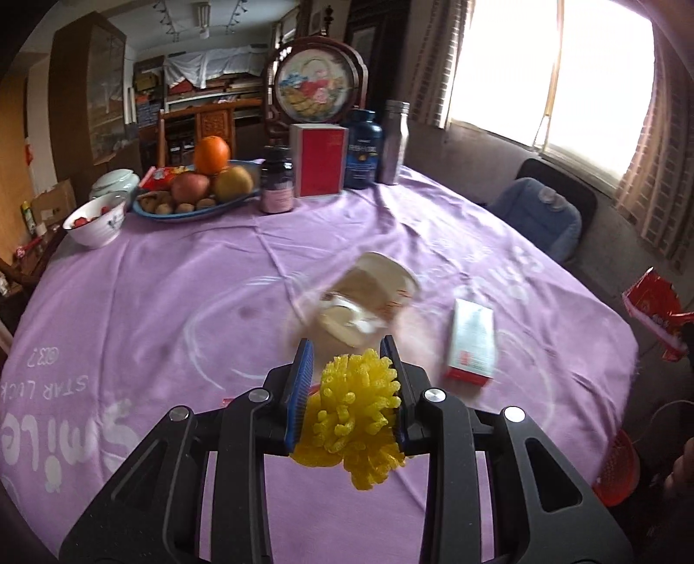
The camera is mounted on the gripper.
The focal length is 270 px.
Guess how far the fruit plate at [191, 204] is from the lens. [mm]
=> 413mm.
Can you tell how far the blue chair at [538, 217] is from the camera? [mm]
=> 889mm.
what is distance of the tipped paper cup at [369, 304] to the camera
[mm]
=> 251mm.
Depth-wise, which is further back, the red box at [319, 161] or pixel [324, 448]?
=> The red box at [319, 161].
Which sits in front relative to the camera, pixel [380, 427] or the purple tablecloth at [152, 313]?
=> Pixel [380, 427].
